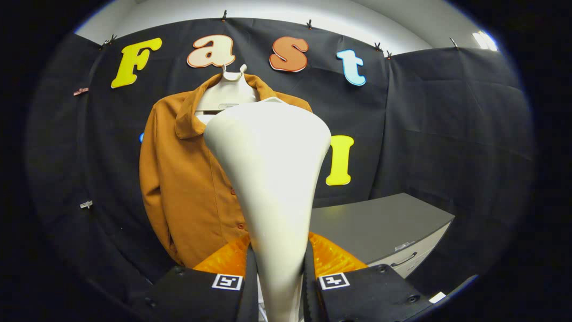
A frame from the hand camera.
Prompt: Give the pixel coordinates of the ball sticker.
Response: Not in the image.

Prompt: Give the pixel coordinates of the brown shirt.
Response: [181, 182]

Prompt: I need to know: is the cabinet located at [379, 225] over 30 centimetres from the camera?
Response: Yes.

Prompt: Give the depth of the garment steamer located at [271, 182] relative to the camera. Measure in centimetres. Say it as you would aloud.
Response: Ten centimetres.

